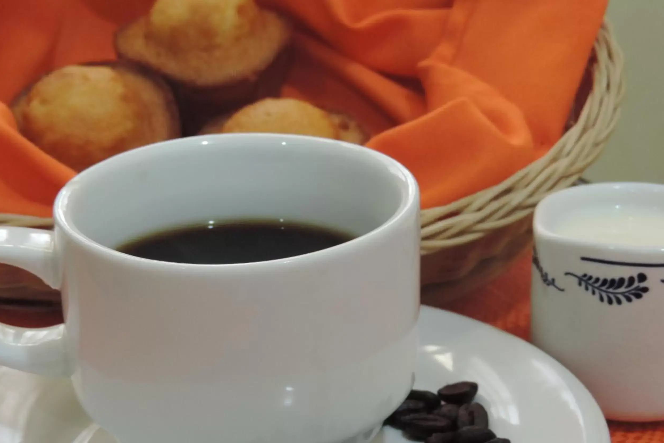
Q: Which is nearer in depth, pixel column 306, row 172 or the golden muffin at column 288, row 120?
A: pixel column 306, row 172
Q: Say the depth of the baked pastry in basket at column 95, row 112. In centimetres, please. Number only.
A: 38.1
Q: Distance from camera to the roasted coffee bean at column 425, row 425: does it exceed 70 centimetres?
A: No.
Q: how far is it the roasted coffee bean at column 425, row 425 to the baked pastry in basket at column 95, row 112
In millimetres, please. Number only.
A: 147
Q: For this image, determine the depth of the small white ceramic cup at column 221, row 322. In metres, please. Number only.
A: 0.253
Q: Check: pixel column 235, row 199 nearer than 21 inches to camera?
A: Yes.
